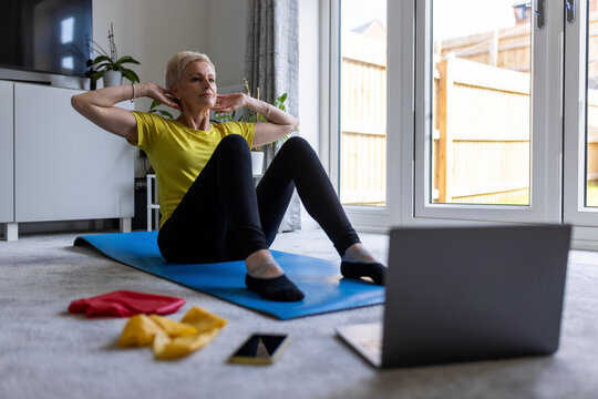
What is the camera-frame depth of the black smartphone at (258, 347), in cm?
93.6
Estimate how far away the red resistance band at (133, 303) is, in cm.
120.0
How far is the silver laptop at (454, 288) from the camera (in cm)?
83.8
